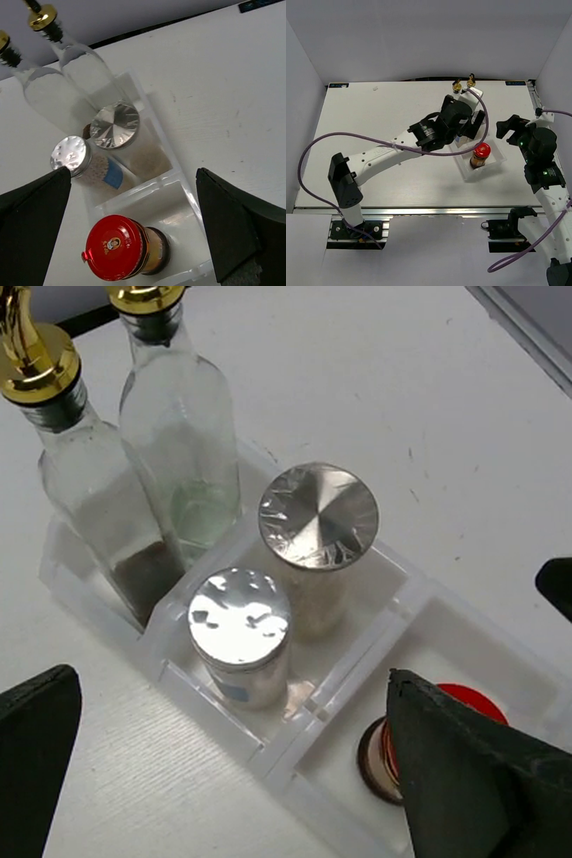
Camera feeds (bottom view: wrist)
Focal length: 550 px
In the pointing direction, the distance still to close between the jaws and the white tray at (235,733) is 0.10 metres.
